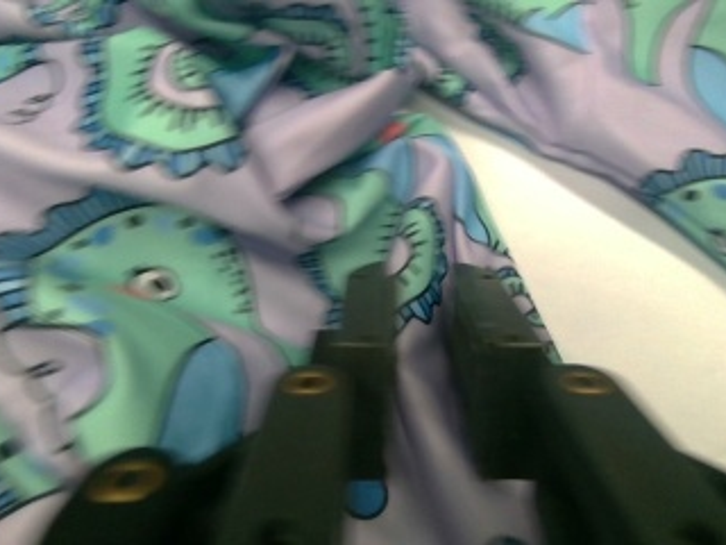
Input: depth from camera for pixel [497, 257]
In metres, please.
Output: Estimated at 0.105 m.
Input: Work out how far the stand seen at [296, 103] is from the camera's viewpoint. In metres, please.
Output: I don't see any stand in this image.
Input: Depth of pixel [398, 123] from the viewer? In metres, please.
Output: 0.120 m from the camera.
